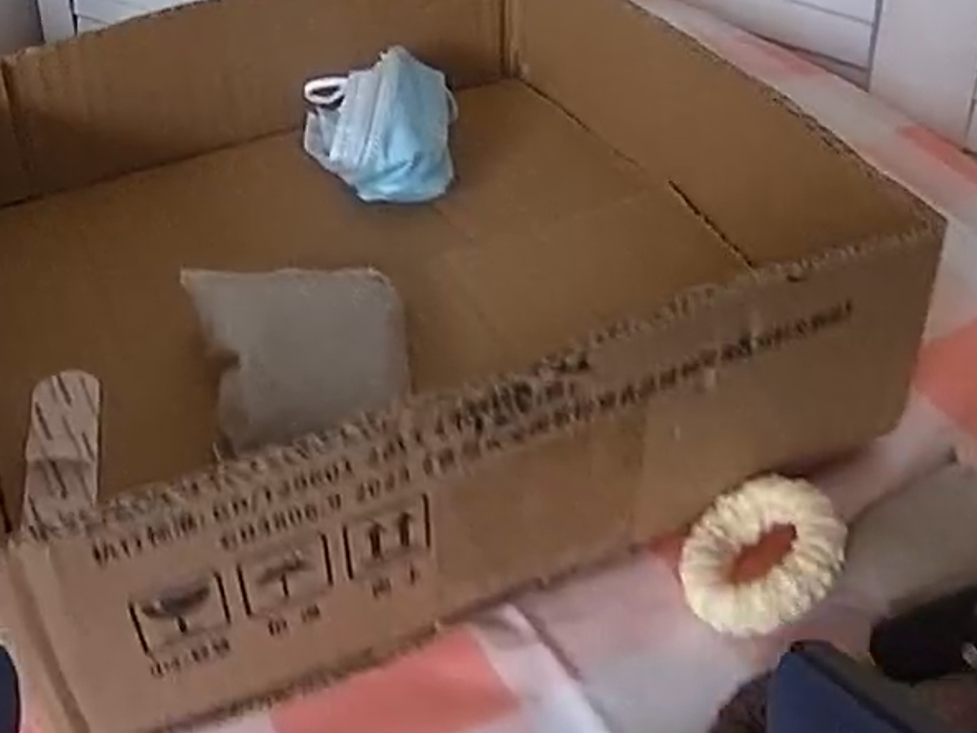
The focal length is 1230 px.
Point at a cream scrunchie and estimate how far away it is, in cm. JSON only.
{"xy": [770, 501], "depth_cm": 30.9}
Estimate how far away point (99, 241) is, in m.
0.427
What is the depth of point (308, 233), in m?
0.425
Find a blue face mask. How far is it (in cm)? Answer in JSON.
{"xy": [376, 129], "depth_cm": 40.4}
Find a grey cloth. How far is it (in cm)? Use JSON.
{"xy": [312, 351], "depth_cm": 33.7}
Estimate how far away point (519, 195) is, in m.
0.436
